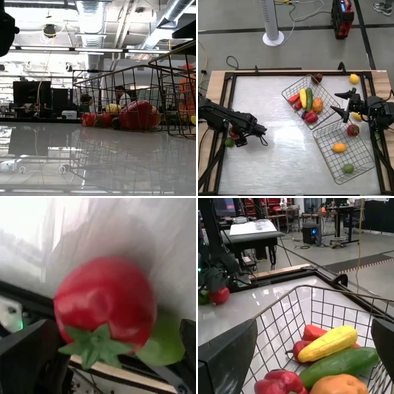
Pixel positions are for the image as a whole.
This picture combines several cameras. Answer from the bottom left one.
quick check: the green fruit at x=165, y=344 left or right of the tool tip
right
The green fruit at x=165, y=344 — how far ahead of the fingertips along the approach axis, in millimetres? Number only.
21
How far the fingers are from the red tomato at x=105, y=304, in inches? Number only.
1.0
